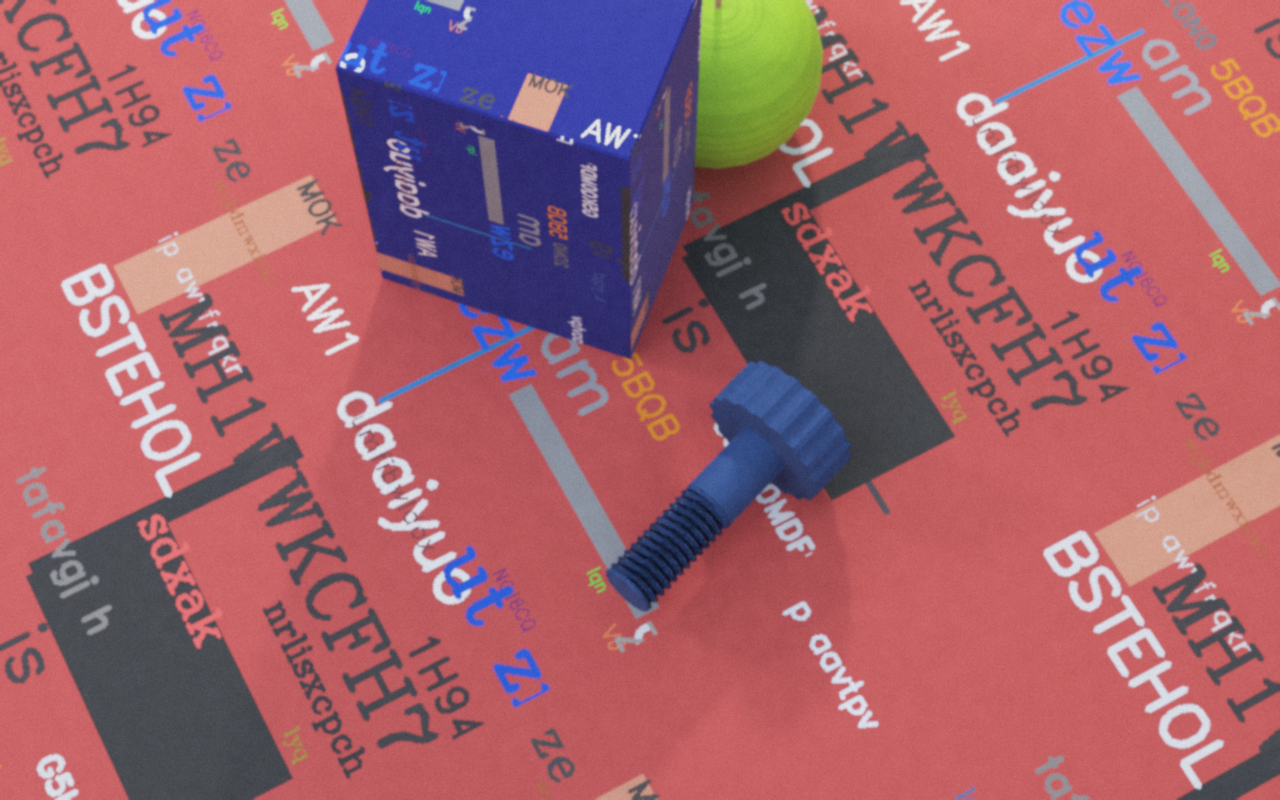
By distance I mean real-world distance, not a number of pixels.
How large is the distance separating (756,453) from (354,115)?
174 millimetres

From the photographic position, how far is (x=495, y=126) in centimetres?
70.5

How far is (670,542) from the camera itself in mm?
764

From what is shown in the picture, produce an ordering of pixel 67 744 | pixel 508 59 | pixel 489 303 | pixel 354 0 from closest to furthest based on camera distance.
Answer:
pixel 508 59 < pixel 67 744 < pixel 489 303 < pixel 354 0

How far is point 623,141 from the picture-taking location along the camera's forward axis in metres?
0.697

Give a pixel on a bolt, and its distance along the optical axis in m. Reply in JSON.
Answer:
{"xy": [753, 459], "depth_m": 0.775}

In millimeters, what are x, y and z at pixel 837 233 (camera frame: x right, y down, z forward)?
(72, -61, 847)

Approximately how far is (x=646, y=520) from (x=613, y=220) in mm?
121

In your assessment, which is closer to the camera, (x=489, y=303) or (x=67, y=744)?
(x=67, y=744)

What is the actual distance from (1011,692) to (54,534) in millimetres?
331

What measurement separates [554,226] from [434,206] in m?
0.045

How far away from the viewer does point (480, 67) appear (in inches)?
27.83

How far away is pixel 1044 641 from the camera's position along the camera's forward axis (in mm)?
785

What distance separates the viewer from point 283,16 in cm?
88.4

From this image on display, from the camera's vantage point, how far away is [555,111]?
0.701 metres

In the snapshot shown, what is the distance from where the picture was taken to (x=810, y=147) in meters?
0.861

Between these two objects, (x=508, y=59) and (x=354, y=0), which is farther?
(x=354, y=0)

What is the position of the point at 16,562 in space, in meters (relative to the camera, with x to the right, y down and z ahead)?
(-0.214, 0.056, 0.796)
